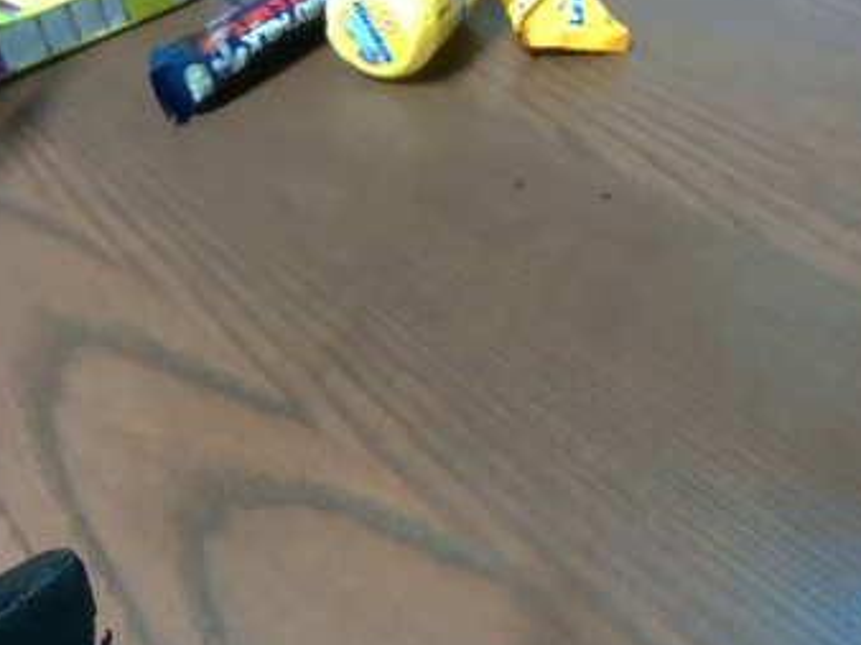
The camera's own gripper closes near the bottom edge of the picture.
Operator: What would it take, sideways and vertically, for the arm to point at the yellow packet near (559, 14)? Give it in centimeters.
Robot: 3.7 centimeters right and 3.4 centimeters up.
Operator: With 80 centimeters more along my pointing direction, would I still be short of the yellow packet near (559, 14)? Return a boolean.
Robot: False
